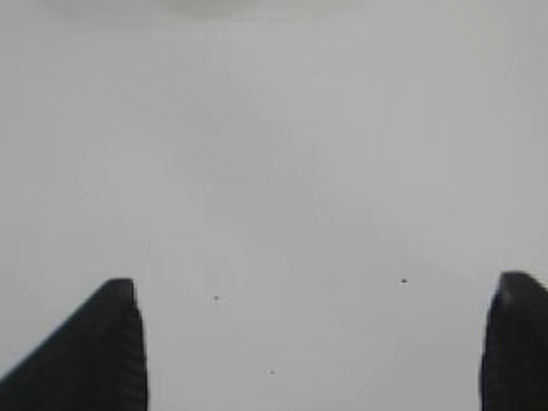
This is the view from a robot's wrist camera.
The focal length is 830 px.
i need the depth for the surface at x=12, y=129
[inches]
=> 19.4
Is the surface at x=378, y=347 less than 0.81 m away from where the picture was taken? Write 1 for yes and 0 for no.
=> 1
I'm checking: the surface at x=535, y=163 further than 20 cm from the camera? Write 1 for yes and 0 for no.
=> 1
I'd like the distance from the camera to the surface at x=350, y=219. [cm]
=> 45.7
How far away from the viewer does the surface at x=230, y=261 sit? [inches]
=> 18.2
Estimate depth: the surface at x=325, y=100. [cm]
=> 47.0
